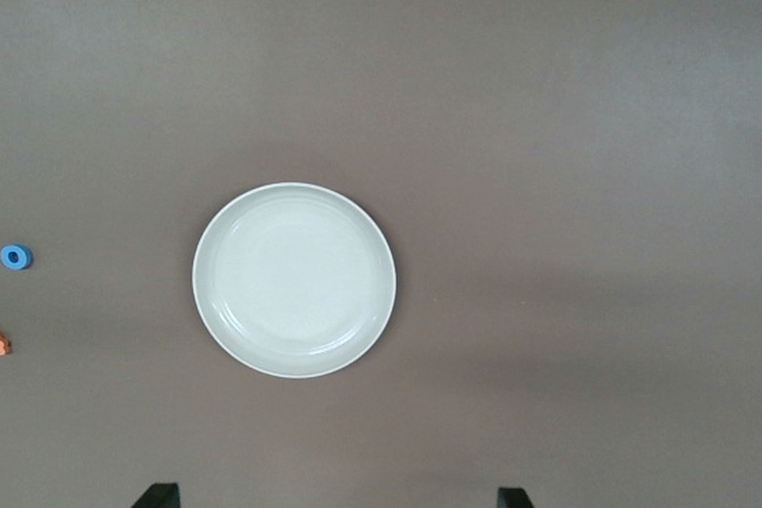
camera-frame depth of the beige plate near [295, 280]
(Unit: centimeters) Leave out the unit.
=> 55.0
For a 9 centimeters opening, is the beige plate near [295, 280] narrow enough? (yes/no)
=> No
